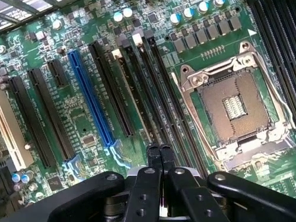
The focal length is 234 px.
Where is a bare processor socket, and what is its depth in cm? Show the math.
Pixel: (236, 105)
Endpoints: (223, 78), (246, 137)
Apparent size = √((246 − 223)² + (137 − 78)²) = 63 px
True size ≈ 5.7 cm
Distance = focal length × true size / apparent size = 234 × 5.7 / 63 = 21.2 cm
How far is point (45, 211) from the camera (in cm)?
7.7
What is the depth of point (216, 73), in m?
0.207
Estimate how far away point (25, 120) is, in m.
0.210
